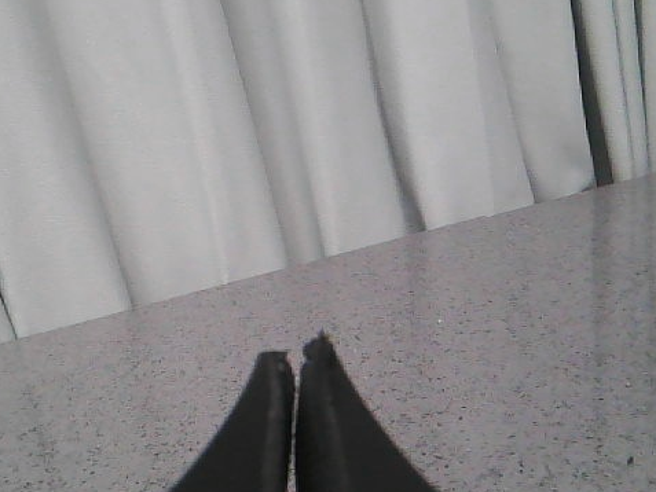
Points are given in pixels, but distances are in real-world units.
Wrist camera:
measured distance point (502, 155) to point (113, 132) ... 402 millimetres.
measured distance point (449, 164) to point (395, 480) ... 661 millimetres.
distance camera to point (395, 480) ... 78 millimetres.
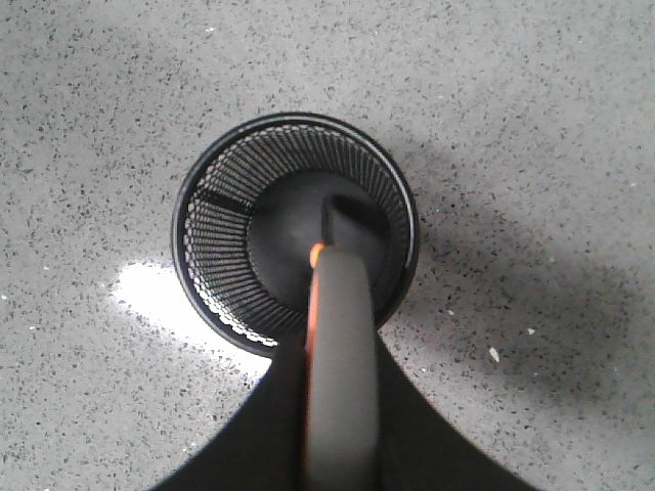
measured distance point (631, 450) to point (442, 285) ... 126 millimetres.
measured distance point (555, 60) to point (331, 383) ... 257 millimetres.
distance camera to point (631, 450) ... 258 millimetres.
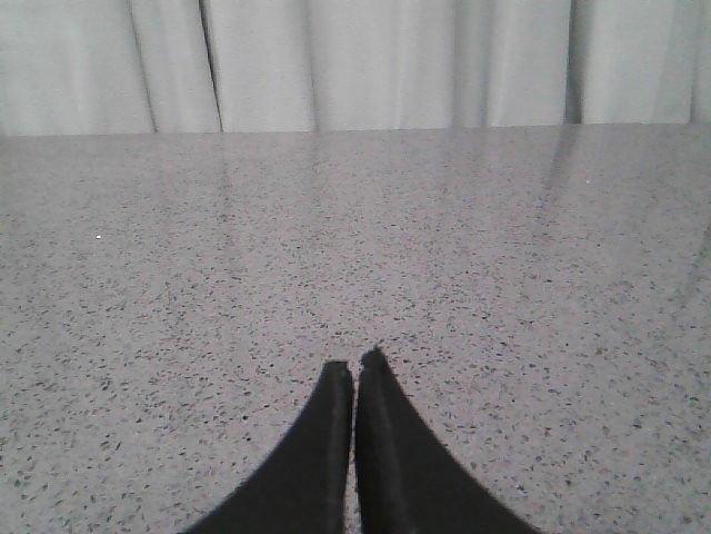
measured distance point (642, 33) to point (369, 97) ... 307 millimetres.
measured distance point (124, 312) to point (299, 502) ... 252 millimetres.
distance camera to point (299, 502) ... 67 millimetres.
